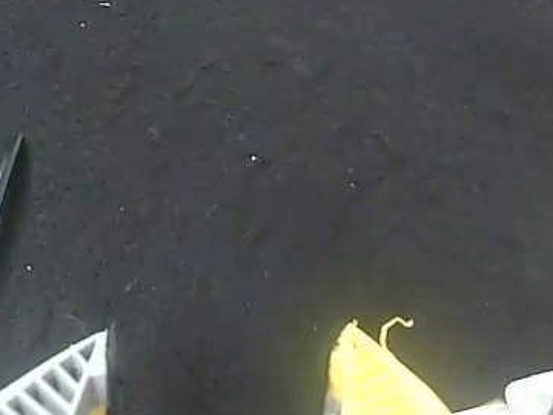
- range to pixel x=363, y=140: 23.9 centimetres
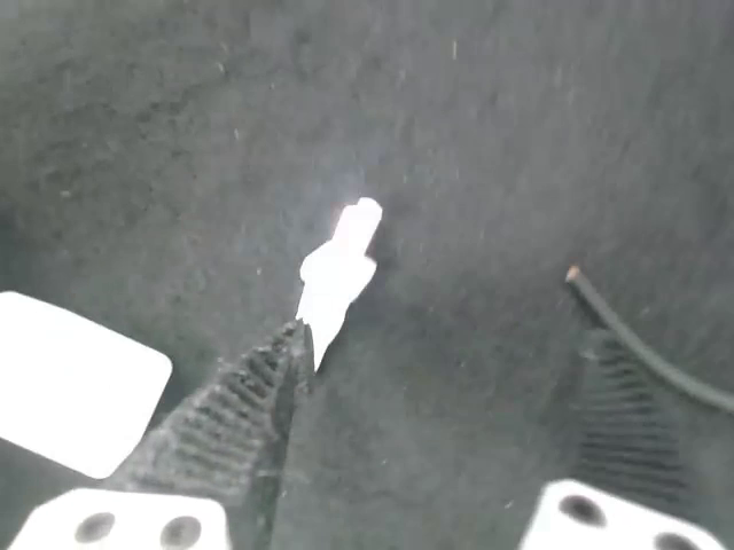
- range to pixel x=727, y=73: 13.3 centimetres
